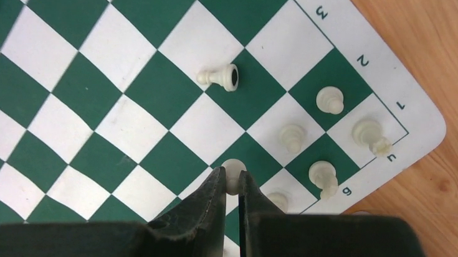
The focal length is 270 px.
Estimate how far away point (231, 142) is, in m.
0.18
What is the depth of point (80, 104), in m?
0.18
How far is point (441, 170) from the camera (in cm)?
18.0
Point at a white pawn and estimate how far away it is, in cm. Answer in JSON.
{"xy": [225, 76], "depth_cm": 15.3}
